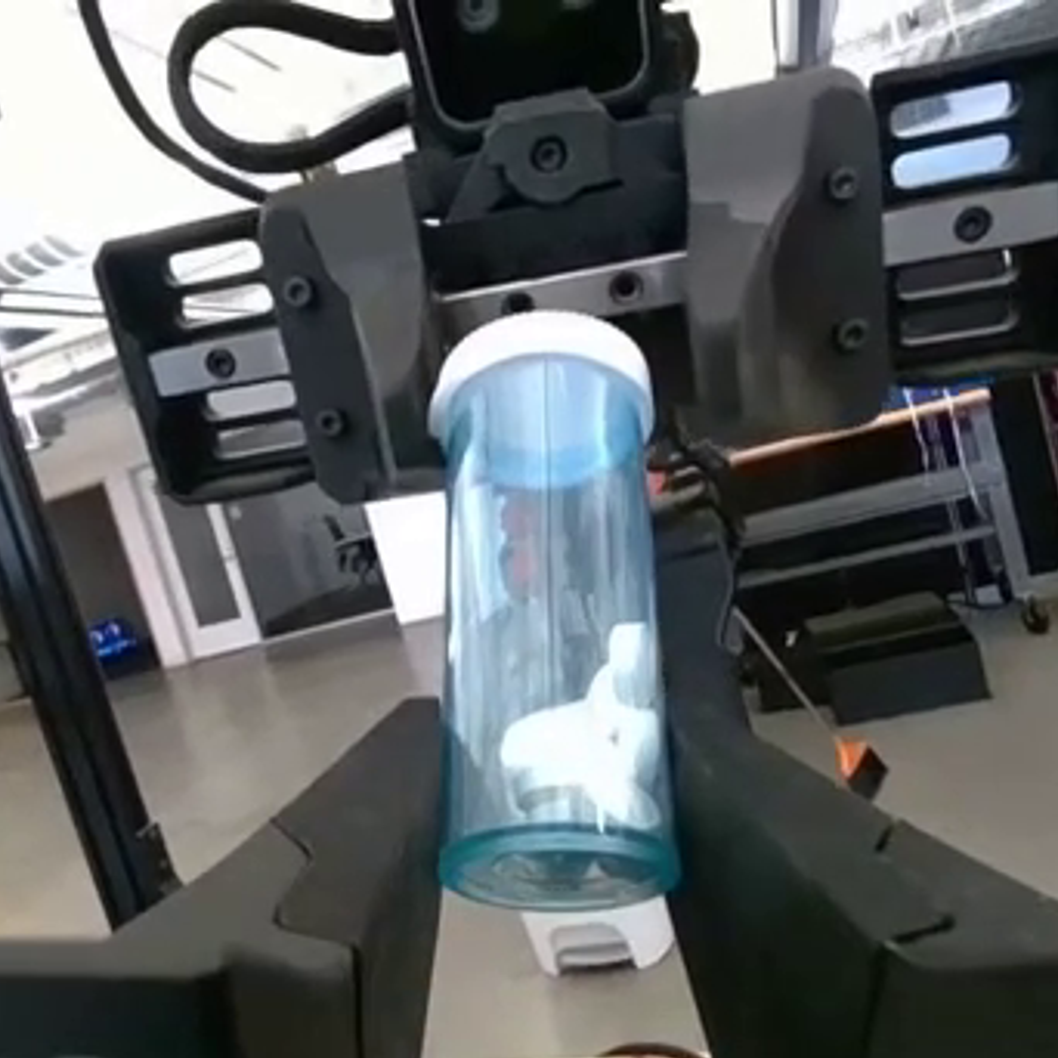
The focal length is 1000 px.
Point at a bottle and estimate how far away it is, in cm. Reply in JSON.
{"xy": [558, 799], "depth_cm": 8.9}
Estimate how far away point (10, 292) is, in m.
4.074
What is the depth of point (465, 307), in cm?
18.3
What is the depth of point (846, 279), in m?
0.172
